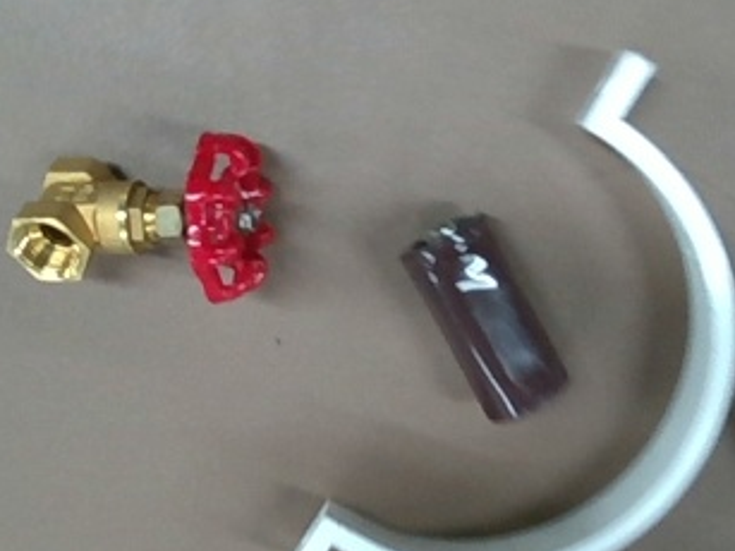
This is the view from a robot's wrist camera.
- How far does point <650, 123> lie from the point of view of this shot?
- Approx. 29.5 cm
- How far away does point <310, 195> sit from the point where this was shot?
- Approx. 30.6 cm
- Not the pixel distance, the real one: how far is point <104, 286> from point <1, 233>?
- Approx. 3.8 cm
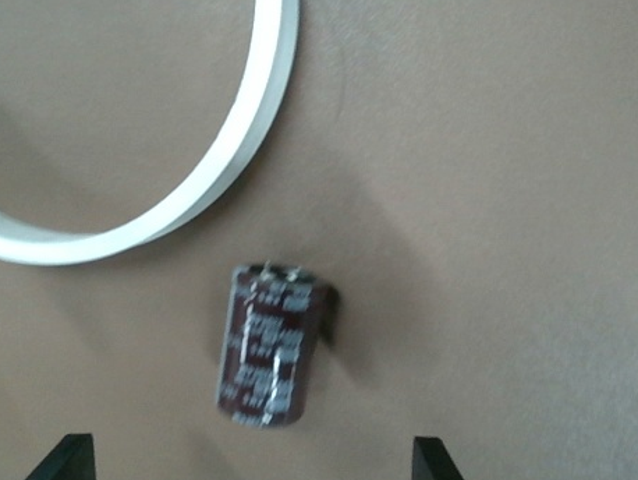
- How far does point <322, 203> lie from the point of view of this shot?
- Approx. 18.1 cm
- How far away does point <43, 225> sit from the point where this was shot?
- Approx. 19.5 cm
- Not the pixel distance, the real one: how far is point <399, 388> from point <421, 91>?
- Approx. 9.8 cm
